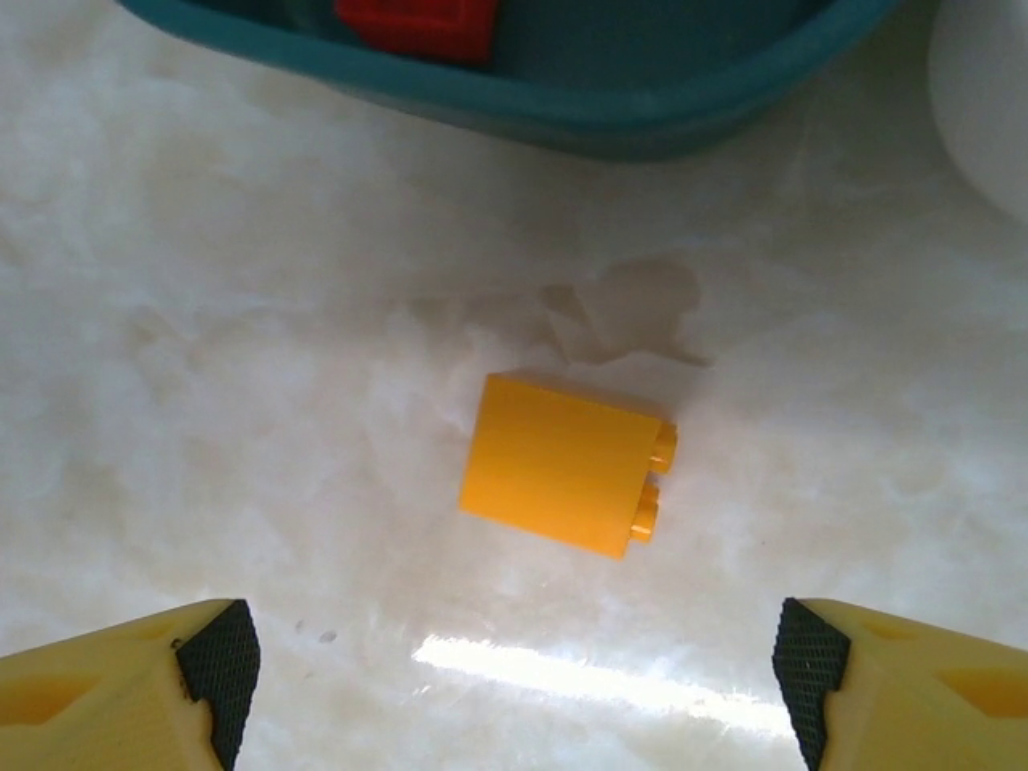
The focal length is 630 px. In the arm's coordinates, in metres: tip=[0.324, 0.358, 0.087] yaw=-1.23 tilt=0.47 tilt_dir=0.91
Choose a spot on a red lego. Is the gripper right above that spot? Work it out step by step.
Red lego: at (452, 31)
Going straight down, the gripper lands at: (571, 544)
Offset right in the picture: about -0.029 m
Offset up in the picture: about 0.114 m
Picture right, in the arm's axes = (cos(yaw), sin(yaw)) = (cos(-1.23), sin(-1.23)) = (0.334, -0.942)
Picture up, in the arm's axes = (-sin(yaw), cos(yaw)) = (0.942, 0.334)
Move = offset right * picture right + offset up * picture up = -0.029 * (0.334, -0.942) + 0.114 * (0.942, 0.334) = (0.098, 0.065) m
Target = tip + move = (0.324, 0.358) + (0.098, 0.065) = (0.422, 0.423) m
Distance to move = sqrt(0.098^2 + 0.065^2) = 0.118 m
Lined up (within 0.02 m)? 0.118 >= 0.02, so no
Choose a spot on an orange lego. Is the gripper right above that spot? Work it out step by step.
Orange lego: at (562, 461)
Going straight down, the gripper lands at: (571, 544)
Offset right in the picture: about -0.002 m
Offset up in the picture: about 0.018 m
Picture right, in the arm's axes = (cos(yaw), sin(yaw)) = (cos(-1.23), sin(-1.23)) = (0.334, -0.942)
Picture up, in the arm's axes = (-sin(yaw), cos(yaw)) = (0.942, 0.334)
Move = offset right * picture right + offset up * picture up = -0.002 * (0.334, -0.942) + 0.018 * (0.942, 0.334) = (0.016, 0.008) m
Target = tip + move = (0.324, 0.358) + (0.016, 0.008) = (0.340, 0.366) m
Distance to move = sqrt(0.016^2 + 0.008^2) = 0.018 m
Lined up (within 0.02 m)? 0.018 < 0.02, so yes
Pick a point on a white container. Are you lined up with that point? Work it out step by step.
White container: at (980, 44)
Going straight down, the gripper lands at: (571, 544)
Offset right in the picture: about 0.069 m
Offset up in the picture: about 0.091 m
Picture right, in the arm's axes = (cos(yaw), sin(yaw)) = (cos(-1.23), sin(-1.23)) = (0.334, -0.942)
Picture up, in the arm's axes = (-sin(yaw), cos(yaw)) = (0.942, 0.334)
Move = offset right * picture right + offset up * picture up = 0.069 * (0.334, -0.942) + 0.091 * (0.942, 0.334) = (0.109, -0.035) m
Target = tip + move = (0.324, 0.358) + (0.109, -0.035) = (0.433, 0.323) m
Distance to move = sqrt(0.109^2 + (-0.035)^2) = 0.114 m
Lined up (within 0.02 m)? 0.114 >= 0.02, so no
